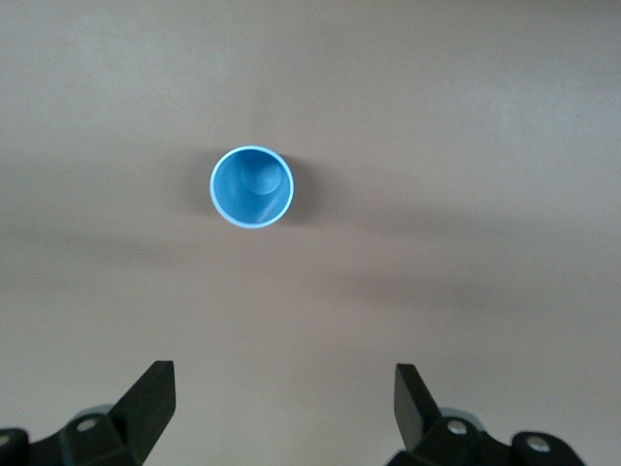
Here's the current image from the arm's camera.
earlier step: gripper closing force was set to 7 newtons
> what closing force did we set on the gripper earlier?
it was set to 7 newtons.
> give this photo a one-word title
solitude
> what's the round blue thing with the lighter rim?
it's a cup, seen from above.
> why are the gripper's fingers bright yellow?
they're not, they're black.
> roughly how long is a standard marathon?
about 42 kilometres
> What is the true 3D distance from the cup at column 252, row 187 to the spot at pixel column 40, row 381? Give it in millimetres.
423 millimeters.
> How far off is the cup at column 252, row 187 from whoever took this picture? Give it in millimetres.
463 millimeters.
